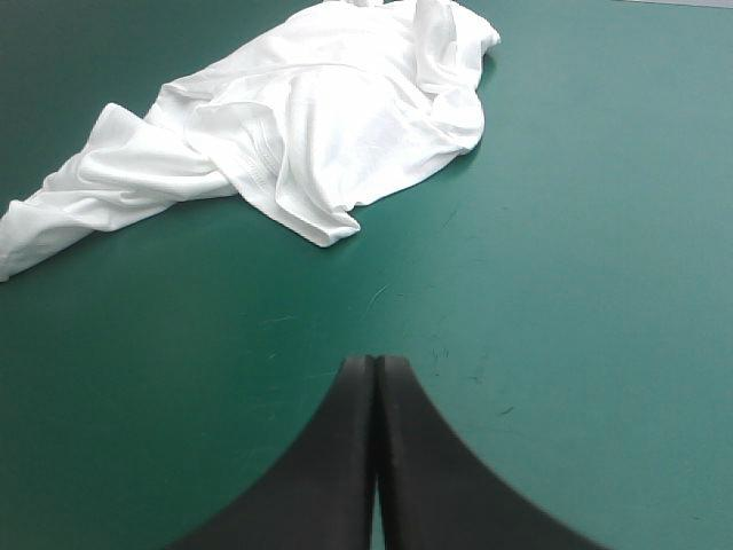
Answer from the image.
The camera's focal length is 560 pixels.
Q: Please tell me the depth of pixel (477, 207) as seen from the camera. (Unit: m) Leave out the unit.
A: 0.398
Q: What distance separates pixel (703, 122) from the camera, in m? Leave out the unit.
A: 0.457
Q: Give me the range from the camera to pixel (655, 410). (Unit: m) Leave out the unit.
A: 0.281
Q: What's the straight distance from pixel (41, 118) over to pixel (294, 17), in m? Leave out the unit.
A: 0.246
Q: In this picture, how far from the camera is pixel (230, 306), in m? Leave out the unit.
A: 0.344
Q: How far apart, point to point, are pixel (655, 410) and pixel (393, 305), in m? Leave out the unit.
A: 0.145
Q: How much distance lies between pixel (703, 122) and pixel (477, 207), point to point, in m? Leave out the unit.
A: 0.214
